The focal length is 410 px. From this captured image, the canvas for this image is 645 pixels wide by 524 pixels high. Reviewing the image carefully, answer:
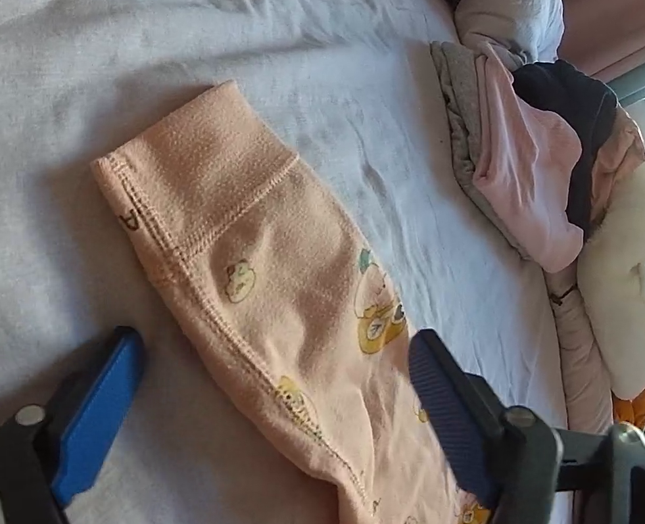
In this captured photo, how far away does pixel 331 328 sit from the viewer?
14.9 cm

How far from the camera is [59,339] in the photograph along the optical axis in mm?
85

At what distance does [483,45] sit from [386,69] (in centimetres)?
17.5

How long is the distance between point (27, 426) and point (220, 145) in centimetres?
10.1

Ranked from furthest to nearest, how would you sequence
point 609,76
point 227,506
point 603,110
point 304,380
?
point 609,76 > point 603,110 > point 304,380 > point 227,506

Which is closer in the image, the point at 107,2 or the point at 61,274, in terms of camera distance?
the point at 61,274

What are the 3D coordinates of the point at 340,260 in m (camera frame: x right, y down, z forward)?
(0.007, -0.001, 0.154)

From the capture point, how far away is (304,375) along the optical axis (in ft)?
0.456

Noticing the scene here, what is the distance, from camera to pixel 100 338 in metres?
0.095

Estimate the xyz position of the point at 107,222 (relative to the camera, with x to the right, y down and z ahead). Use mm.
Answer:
(-61, -10, 103)

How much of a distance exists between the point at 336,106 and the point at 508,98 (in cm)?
22.6

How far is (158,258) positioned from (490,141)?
0.302 meters

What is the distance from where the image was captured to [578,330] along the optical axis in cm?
54.5

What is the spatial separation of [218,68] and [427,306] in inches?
6.72

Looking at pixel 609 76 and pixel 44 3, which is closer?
pixel 44 3

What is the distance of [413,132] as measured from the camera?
286 millimetres

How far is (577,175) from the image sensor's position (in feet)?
1.594

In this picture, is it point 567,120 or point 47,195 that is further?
point 567,120

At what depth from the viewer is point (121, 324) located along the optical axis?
0.329ft

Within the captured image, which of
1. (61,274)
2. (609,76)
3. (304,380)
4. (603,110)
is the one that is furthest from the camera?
(609,76)

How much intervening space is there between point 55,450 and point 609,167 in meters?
0.654

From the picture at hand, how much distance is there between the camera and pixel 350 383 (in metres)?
0.166

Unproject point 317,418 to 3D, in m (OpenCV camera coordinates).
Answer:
(-0.001, 0.054, 0.132)
